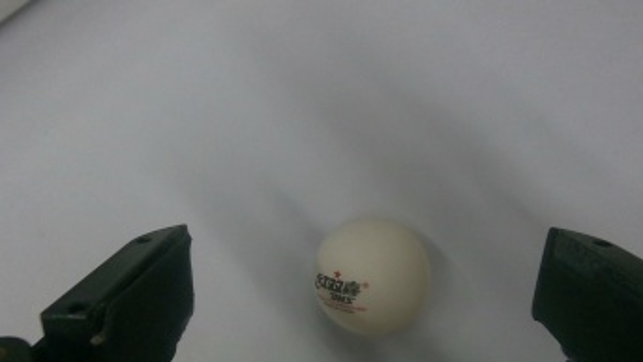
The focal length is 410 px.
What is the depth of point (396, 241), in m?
0.128
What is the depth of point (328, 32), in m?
0.188
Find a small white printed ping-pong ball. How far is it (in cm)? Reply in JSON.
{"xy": [372, 276], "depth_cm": 12.2}
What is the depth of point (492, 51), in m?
0.183
